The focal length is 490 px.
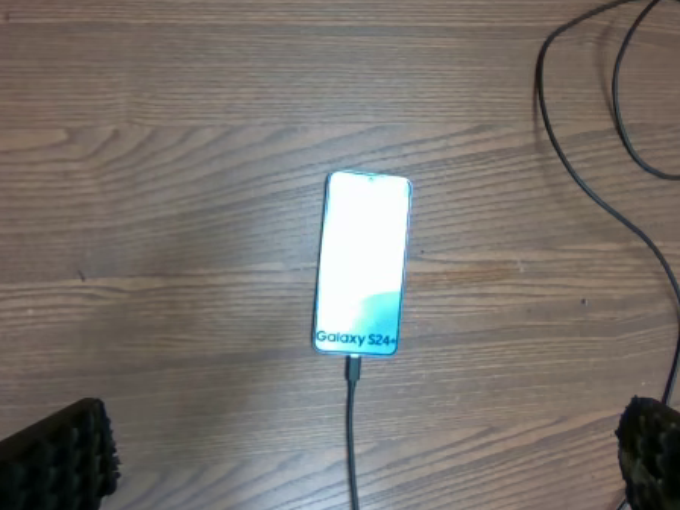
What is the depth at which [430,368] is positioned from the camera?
0.448m

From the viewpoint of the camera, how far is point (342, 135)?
1.447 ft

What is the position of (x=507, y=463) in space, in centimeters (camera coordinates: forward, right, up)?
(45.7, 15.7, -19.6)

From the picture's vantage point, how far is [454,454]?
44.9cm

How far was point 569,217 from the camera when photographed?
47.6cm

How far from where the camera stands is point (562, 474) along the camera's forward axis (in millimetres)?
466

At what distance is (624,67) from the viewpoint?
492 millimetres

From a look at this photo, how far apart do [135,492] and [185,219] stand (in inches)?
8.98

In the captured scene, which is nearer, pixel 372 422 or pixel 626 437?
pixel 626 437

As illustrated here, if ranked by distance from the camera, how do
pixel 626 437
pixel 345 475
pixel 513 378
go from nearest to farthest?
1. pixel 626 437
2. pixel 345 475
3. pixel 513 378

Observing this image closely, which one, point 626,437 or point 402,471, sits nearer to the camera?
point 626,437

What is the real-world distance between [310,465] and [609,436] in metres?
0.294

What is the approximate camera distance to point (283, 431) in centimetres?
42.5

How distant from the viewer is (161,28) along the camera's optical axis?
1.377 ft

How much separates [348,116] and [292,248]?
0.129 meters

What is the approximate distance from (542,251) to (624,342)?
12.7 cm

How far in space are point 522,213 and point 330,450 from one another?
0.924 ft

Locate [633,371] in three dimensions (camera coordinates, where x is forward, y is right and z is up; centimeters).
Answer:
(48.3, 29.3, -11.6)

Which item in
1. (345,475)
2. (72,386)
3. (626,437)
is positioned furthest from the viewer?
(345,475)

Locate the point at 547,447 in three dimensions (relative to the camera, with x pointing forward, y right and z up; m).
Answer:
(0.465, 0.198, -0.183)

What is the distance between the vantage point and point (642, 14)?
0.496 meters

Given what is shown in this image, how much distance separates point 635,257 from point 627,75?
0.186 meters
